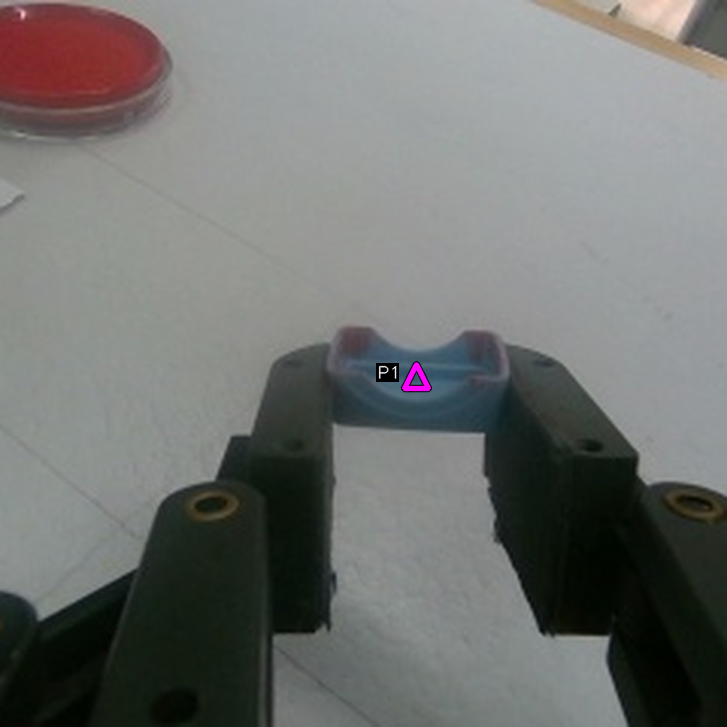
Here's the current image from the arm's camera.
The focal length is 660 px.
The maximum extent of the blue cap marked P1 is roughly 22 mm.
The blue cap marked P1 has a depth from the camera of 83 mm.
